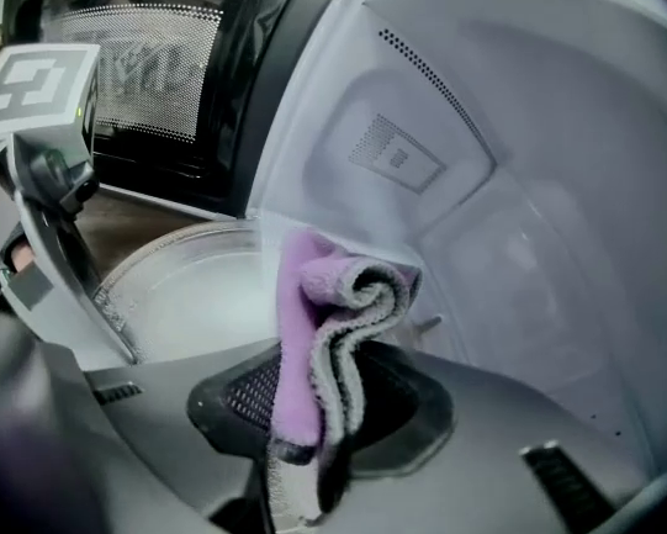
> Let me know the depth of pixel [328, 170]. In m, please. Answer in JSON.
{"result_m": 0.167}
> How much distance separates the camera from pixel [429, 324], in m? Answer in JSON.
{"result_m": 0.213}
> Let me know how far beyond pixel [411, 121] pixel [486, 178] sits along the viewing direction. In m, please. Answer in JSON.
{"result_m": 0.057}
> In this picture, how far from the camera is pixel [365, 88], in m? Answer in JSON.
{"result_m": 0.099}
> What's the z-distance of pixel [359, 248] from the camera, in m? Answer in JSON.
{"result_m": 0.214}
